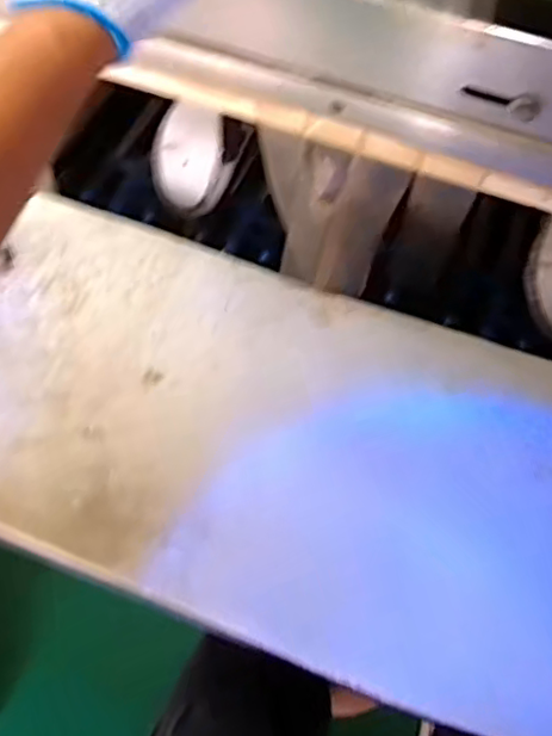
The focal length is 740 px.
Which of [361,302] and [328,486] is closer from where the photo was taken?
[328,486]

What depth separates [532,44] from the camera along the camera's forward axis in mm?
410

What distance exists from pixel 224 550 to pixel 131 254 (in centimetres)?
29.8

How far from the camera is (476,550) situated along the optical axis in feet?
1.959

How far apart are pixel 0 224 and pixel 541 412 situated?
0.469 meters

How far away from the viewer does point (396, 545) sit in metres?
0.598

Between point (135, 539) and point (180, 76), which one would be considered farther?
point (135, 539)

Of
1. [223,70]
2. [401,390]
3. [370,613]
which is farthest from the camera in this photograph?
[401,390]

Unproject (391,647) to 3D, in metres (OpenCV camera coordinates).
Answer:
(0.086, 0.199, 0.571)

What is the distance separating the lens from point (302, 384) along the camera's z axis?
0.661 meters

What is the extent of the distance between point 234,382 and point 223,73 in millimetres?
270

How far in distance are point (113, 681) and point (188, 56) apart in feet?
3.522

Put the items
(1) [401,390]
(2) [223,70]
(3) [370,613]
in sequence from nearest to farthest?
1. (2) [223,70]
2. (3) [370,613]
3. (1) [401,390]

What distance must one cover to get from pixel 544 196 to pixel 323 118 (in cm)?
17.0

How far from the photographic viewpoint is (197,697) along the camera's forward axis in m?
0.730

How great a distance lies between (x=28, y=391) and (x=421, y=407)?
0.338 metres

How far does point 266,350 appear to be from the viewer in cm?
67.9

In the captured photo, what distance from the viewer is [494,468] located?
61.9cm

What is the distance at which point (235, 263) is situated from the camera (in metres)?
0.718

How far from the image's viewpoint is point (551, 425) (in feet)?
2.076

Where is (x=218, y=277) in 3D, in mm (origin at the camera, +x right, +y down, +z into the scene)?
(-54, -89, 711)

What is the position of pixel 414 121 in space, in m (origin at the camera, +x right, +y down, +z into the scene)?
(0.097, -0.175, 0.495)

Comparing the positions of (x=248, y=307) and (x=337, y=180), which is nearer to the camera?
(x=337, y=180)
